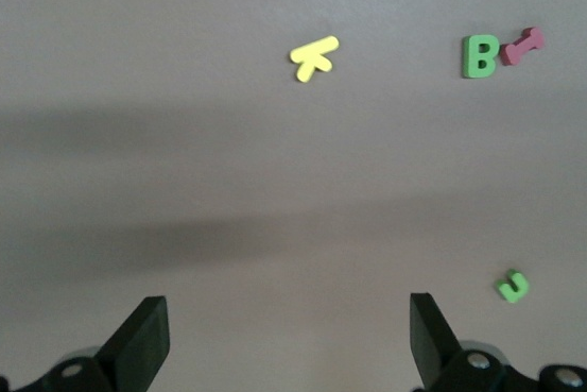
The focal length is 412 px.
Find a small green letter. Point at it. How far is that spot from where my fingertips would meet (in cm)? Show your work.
Where the fingertips would meet: at (290, 300), depth ≈ 16.4 cm
Small green letter: at (514, 286), depth ≈ 36.3 cm
Forward = object depth - fingertip depth = 36.3 - 16.4 = 19.9 cm
Right of the fingertips ≈ 18.6 cm
Down from the fingertips ≈ 6.1 cm
Distance = √(forward² + right² + down²) = √(19.9² + 18.6² + 6.1²) = 27.9 cm
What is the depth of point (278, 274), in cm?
31.6
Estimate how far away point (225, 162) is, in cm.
28.8
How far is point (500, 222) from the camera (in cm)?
34.8
